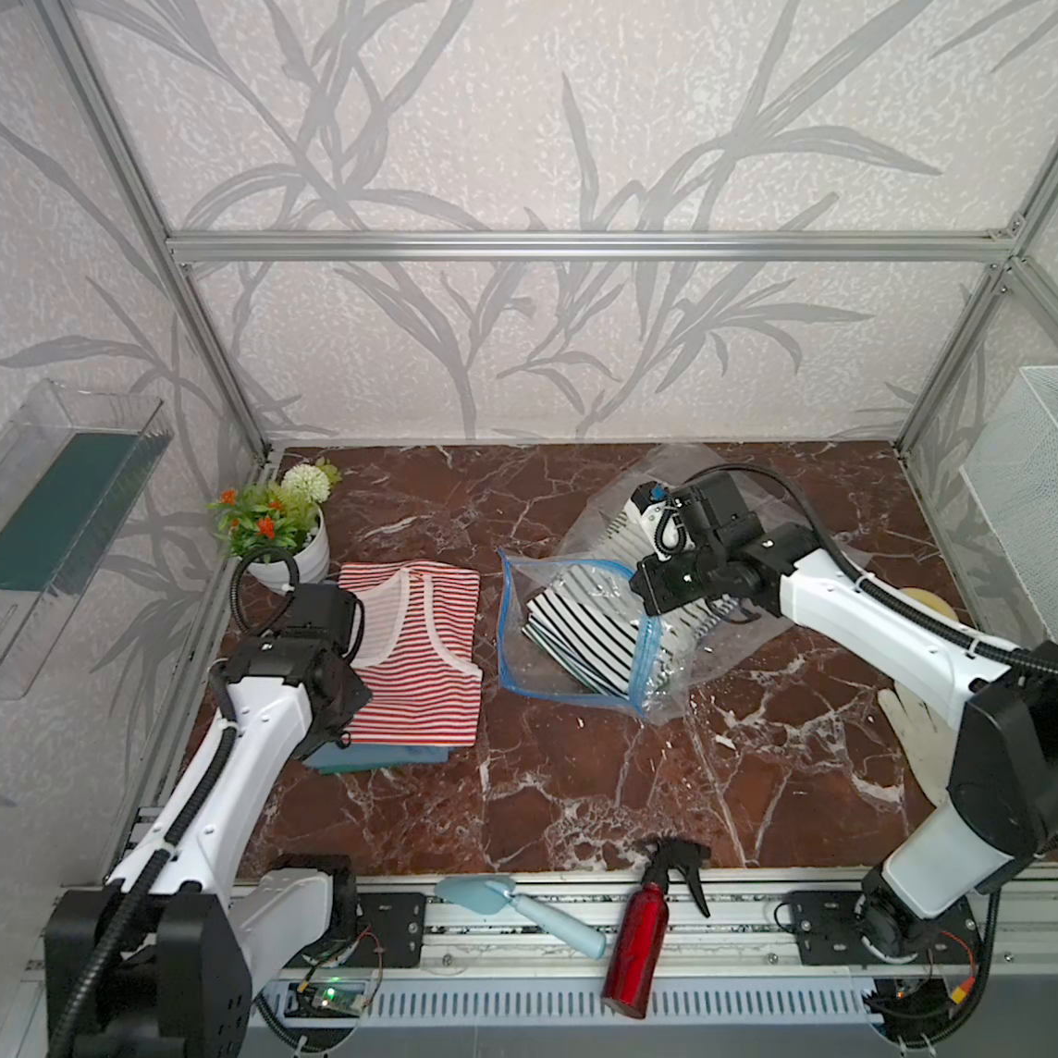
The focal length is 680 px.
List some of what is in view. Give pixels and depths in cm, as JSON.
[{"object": "red spray bottle", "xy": [642, 909], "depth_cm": 73.9}]
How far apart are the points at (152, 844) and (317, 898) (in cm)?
25.1
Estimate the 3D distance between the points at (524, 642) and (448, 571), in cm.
16.2
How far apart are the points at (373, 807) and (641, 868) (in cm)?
33.3
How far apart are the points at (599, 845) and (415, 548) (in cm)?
51.6
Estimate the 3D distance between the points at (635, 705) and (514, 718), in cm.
19.8
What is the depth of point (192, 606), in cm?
106.9
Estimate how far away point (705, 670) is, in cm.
92.9
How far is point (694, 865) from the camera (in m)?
0.78
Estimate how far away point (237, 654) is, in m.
0.58
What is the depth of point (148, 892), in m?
0.41
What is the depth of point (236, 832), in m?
0.47
